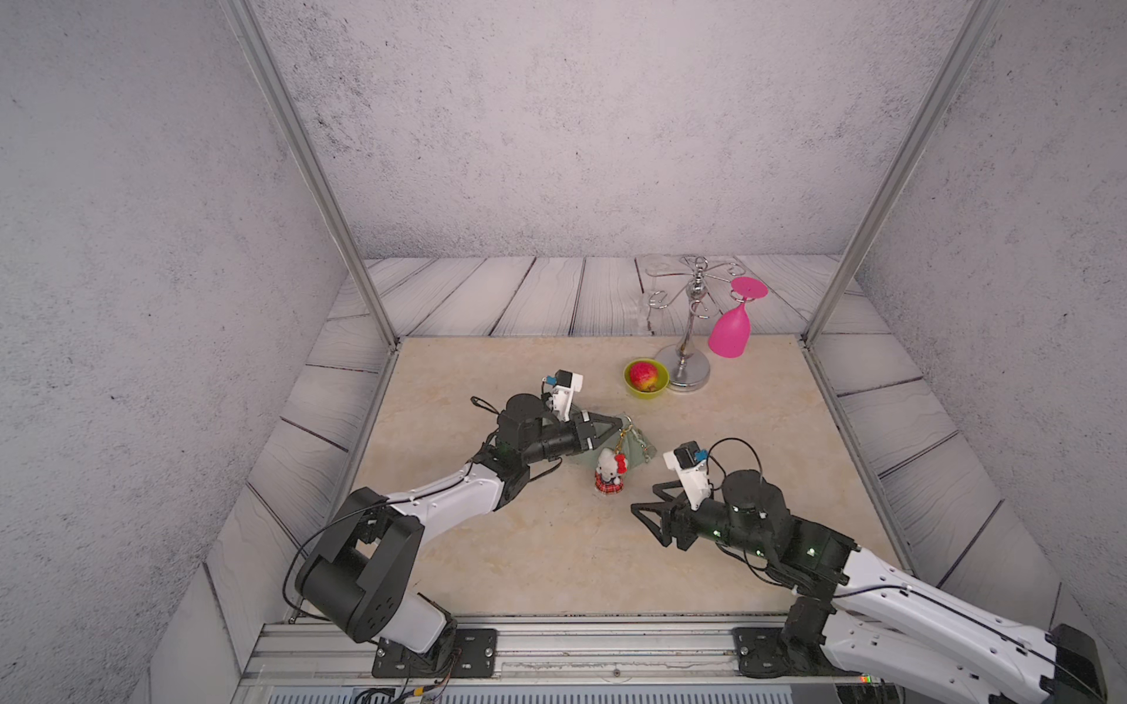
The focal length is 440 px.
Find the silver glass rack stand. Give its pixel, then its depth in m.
(684, 366), 1.146 m
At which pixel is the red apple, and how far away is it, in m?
(644, 375), 1.077 m
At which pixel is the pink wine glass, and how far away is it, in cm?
(728, 335), 99.1 cm
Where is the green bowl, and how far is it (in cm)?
(646, 379), 106.8 cm
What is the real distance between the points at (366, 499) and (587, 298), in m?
0.806
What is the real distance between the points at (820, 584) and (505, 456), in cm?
45.0
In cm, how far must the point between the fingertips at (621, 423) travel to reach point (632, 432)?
3.2
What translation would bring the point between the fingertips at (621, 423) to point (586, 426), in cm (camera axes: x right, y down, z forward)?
-6.5, 0.0, -4.3
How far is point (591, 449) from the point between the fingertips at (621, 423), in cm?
8.4
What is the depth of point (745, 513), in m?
0.551
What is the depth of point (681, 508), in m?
0.641
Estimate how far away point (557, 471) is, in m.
0.762
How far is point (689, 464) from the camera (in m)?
0.631
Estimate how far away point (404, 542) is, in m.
0.445
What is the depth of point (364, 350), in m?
1.120
